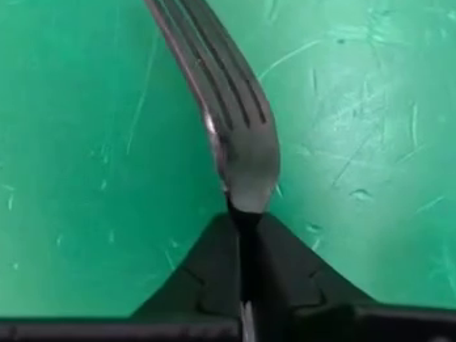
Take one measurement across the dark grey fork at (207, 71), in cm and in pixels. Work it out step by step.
Actual span ≈ 1.5 cm
Endpoints: (187, 81), (242, 56)
Span in the image = √((242 − 187)² + (81 − 56)²) = 60 px
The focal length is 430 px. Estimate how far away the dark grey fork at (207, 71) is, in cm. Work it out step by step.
Distance = focal length × actual span / span in the image = 430 × 1.5 / 60 = 10.8 cm
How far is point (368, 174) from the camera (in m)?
0.10
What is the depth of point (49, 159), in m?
0.11
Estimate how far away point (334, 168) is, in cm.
10.6
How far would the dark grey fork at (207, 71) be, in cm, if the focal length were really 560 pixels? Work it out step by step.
Distance = focal length × actual span / span in the image = 560 × 1.5 / 60 = 14.0 cm
